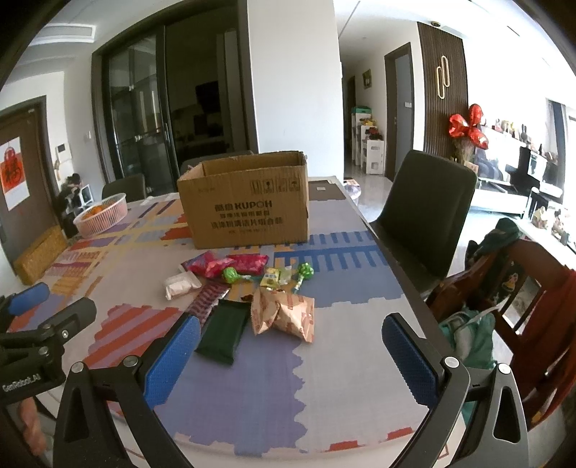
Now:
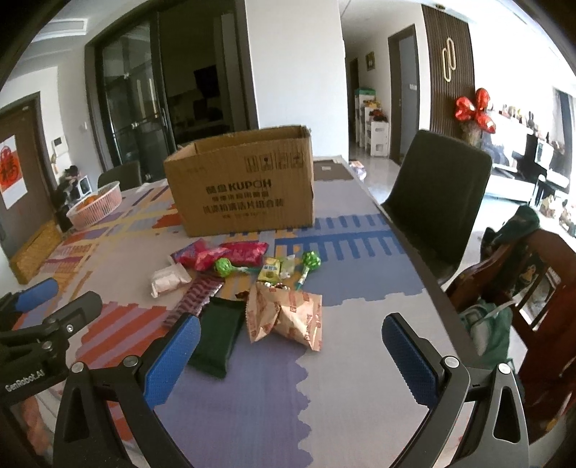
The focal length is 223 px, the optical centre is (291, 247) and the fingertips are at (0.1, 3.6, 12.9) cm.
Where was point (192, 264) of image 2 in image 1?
[202, 272]
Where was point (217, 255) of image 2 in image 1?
[224, 265]
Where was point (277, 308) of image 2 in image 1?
[277, 306]
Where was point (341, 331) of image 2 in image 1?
[331, 327]
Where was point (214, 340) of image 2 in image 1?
[222, 334]
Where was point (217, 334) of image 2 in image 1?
[225, 329]
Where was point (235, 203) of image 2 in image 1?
[240, 220]
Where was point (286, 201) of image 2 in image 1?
[284, 219]
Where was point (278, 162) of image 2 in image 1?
[278, 186]
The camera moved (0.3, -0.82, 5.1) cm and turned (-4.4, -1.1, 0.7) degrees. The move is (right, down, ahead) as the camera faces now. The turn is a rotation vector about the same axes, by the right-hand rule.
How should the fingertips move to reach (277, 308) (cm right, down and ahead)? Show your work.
Match in image 1: (277, 306)
Lens distortion: small
With the camera's turn undone = (277, 306) rotated by (4.4, 1.1, -0.7) degrees = (282, 288)
Parallax in y = 288 - 308 = -20 px
Pixels from centre = 288 - 247 = 41 px
Depth = (focal length · move down - pixels from centre · move ahead) / parallax = (223 · (-0.82) - 41 · 5.1) / (-20) = (-182.86 - 209.1) / (-20) = -391.96 / (-20) = 19.6 cm
Right of the camera = (x - centre x) · depth / focal length = (277 - 291) · 19.6 / 223 = -1.2 cm
Down from the camera = (y - centre y) · depth / focal length = (308 - 247) · 19.6 / 223 = 5.4 cm
Offset = (right, down, depth) - fingertips = (-1.2, 5.4, 19.6) - (0.1, 3.6, 12.9) = (-1.3, 1.8, 6.7) cm
Would closing now pinch that exact spot? no
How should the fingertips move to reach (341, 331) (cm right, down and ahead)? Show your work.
Match in image 1: (331, 327)
Lens distortion: small
With the camera's turn undone = (331, 327) rotated by (4.4, 1.1, -0.7) degrees = (335, 308)
Parallax in y = 308 - 331 = -23 px
Pixels from centre = 308 - 247 = 61 px
Depth = (focal length · move down - pixels from centre · move ahead) / parallax = (223 · (-0.82) - 61 · 5.1) / (-23) = (-182.86 - 311.1) / (-23) = -493.96 / (-23) = 21.5 cm
Right of the camera ≈ 5.2 cm
Down from the camera ≈ 8.7 cm
Offset = (right, down, depth) - fingertips = (5.2, 8.7, 21.5) - (0.1, 3.6, 12.9) = (5.1, 5.1, 8.6) cm
Would closing now pinch that exact spot? no
